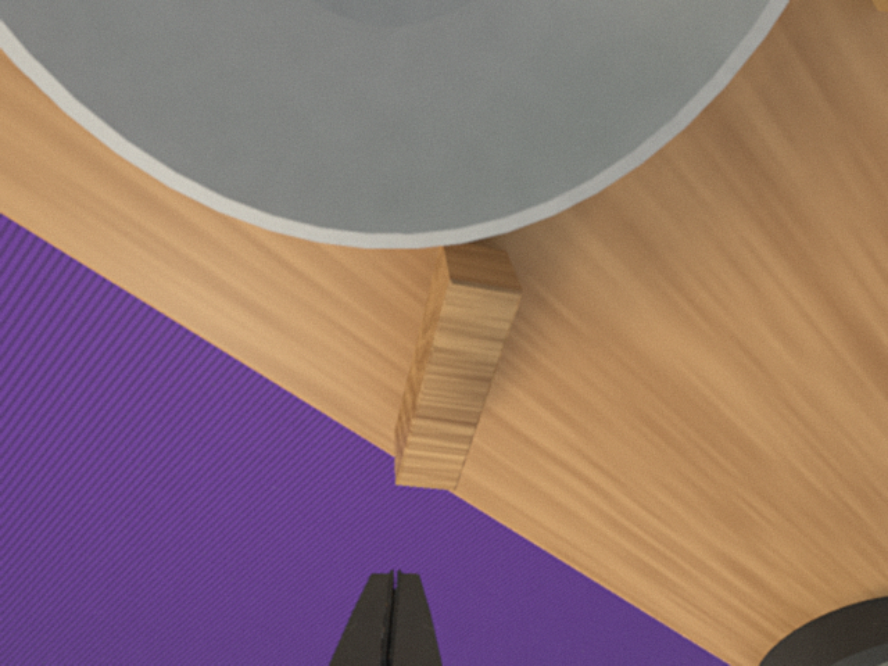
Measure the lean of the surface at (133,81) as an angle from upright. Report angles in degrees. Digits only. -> 8
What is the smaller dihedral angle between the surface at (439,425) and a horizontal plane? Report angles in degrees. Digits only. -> 0
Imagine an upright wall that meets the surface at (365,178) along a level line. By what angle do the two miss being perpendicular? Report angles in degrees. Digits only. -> 78
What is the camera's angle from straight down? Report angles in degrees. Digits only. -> 33
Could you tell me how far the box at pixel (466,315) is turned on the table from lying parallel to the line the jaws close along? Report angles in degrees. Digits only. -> 77
